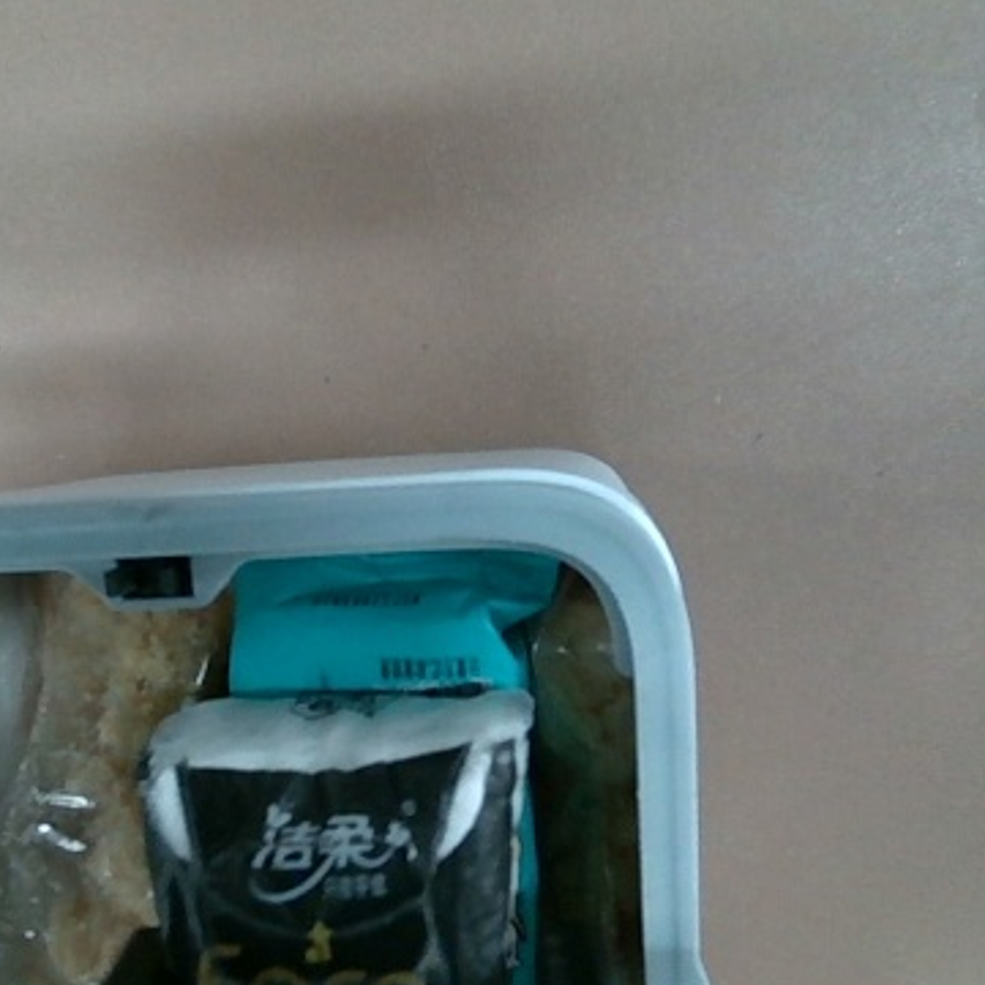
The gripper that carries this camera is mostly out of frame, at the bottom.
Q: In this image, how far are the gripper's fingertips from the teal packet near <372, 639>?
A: 5.2 centimeters, roughly.
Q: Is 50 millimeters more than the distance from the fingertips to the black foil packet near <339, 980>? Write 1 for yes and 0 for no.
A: 1
